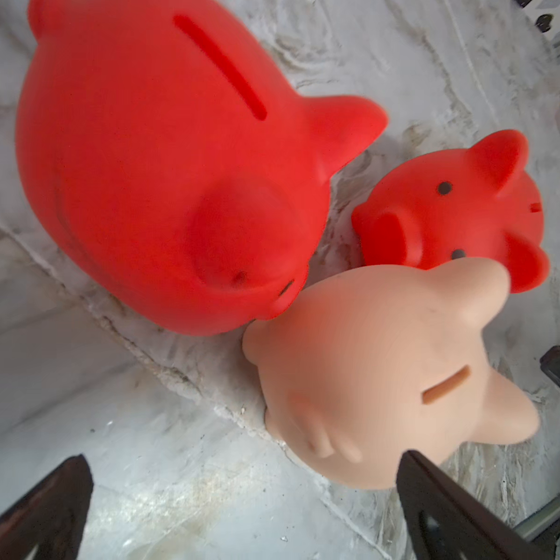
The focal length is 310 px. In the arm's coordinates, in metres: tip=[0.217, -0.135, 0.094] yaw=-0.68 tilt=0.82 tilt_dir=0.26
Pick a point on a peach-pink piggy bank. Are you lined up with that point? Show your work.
Peach-pink piggy bank: at (379, 380)
Going straight down, the gripper lands at: (160, 417)
Error right in the image ≈ 0.056 m
Error up in the image ≈ 0.022 m
Image right, in the arm's axes = (cos(yaw), sin(yaw)) = (cos(-0.68), sin(-0.68)) = (0.778, -0.629)
Image up, in the arm's axes = (-sin(yaw), cos(yaw)) = (0.629, 0.778)
Move = error right * image right + error up * image up = 0.056 * (0.778, -0.629) + 0.022 * (0.629, 0.778) = (0.057, -0.018) m
New position = tip + move = (0.217, -0.135) + (0.057, -0.018) = (0.274, -0.153) m
Distance to move = sqrt(0.057^2 + (-0.018)^2) = 0.060 m
Lined up (within 0.02 m)? 0.060 >= 0.02, so no
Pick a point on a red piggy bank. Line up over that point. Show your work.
Red piggy bank: at (457, 205)
Going straight down, the gripper lands at: (160, 417)
Error right in the image ≈ 0.143 m
Error up in the image ≈ 0.109 m
Image right, in the arm's axes = (cos(yaw), sin(yaw)) = (cos(-0.68), sin(-0.68)) = (0.778, -0.629)
Image up, in the arm's axes = (-sin(yaw), cos(yaw)) = (0.629, 0.778)
Move = error right * image right + error up * image up = 0.143 * (0.778, -0.629) + 0.109 * (0.629, 0.778) = (0.180, -0.005) m
New position = tip + move = (0.217, -0.135) + (0.180, -0.005) = (0.397, -0.140) m
Distance to move = sqrt(0.180^2 + (-0.005)^2) = 0.180 m
Already lined up (within 0.02 m)? 0.180 >= 0.02, so no
